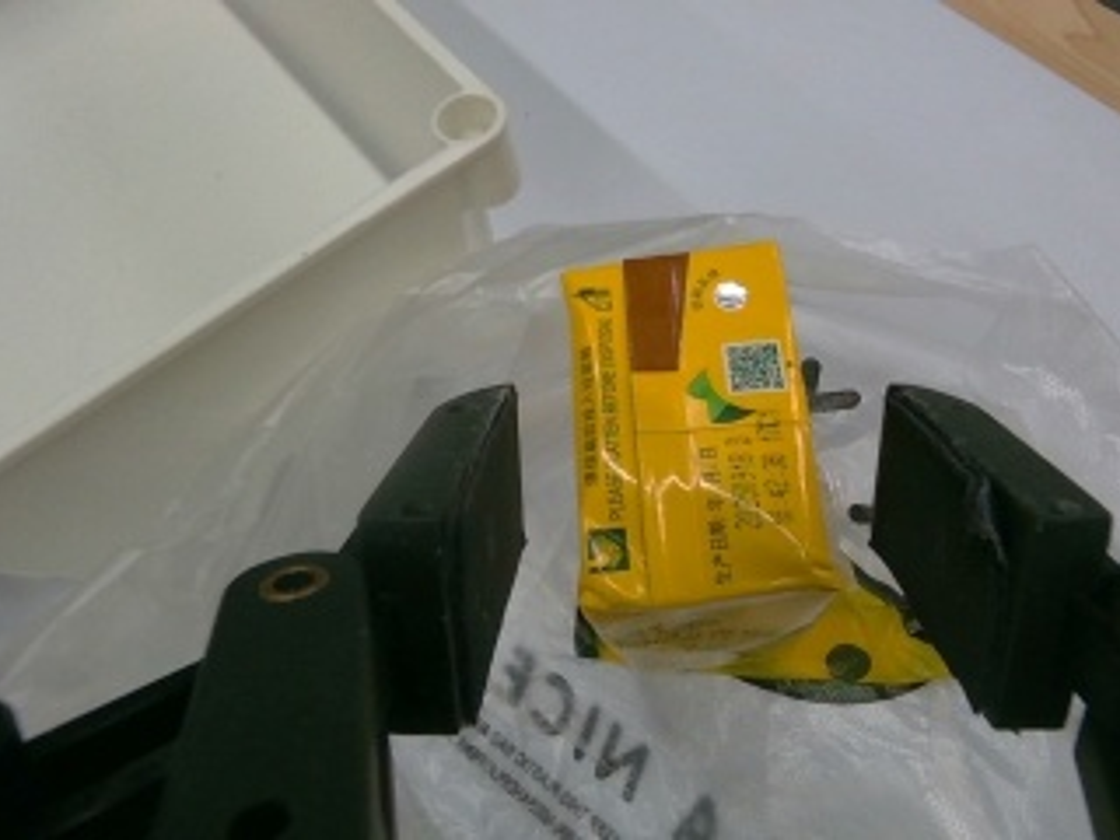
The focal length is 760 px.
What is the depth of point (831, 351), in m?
0.23
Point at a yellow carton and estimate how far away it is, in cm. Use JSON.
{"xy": [698, 460], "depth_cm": 12.2}
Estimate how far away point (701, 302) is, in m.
0.13
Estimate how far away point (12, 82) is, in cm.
31.5
